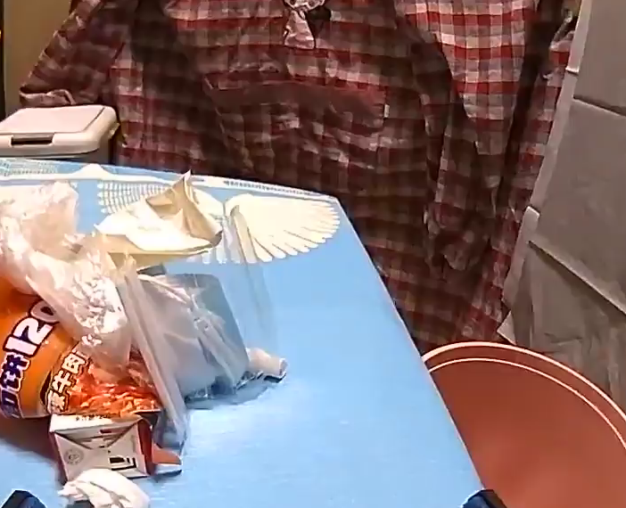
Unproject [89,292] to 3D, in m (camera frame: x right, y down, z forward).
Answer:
(-0.115, 0.018, 0.267)

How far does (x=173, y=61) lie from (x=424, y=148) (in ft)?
1.471

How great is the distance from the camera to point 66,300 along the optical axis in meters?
0.268

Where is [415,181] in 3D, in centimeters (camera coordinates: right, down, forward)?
(15.8, -11.4, 83.1)

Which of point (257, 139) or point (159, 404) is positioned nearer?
point (159, 404)

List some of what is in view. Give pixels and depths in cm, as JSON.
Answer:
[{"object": "orange snack packet", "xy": [5, 361], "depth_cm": 25.7}]

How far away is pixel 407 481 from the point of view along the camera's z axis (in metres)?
0.286

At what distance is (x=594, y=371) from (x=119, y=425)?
1.597ft

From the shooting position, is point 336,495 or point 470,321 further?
point 470,321

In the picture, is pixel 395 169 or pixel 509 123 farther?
pixel 395 169

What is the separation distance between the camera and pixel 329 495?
0.270 m

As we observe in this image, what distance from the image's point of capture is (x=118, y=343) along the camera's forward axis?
0.257 meters

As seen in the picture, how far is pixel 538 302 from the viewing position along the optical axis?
0.638 meters

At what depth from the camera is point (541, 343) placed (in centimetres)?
61.9

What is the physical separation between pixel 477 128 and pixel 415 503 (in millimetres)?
523

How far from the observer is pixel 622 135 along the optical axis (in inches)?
20.34

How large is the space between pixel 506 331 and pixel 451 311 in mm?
175

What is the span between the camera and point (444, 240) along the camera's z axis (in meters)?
0.786
